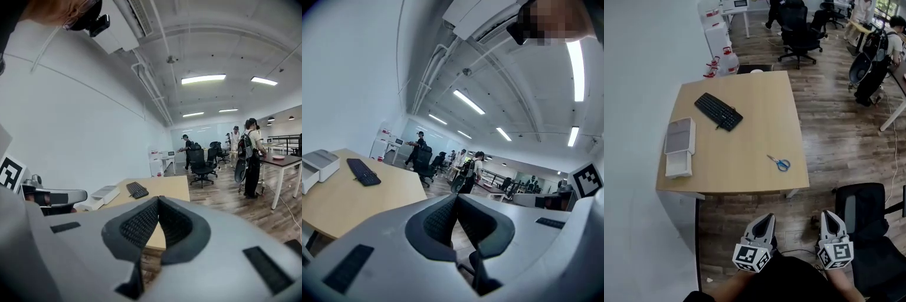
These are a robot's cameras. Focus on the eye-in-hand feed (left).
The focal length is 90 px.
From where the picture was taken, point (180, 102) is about 4430 millimetres away.
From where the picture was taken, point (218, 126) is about 4089 millimetres away.
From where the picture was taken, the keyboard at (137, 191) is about 873 millimetres away.
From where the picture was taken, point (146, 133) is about 2519 millimetres away.
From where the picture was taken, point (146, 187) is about 998 millimetres away.
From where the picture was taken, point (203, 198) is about 1539 millimetres away.
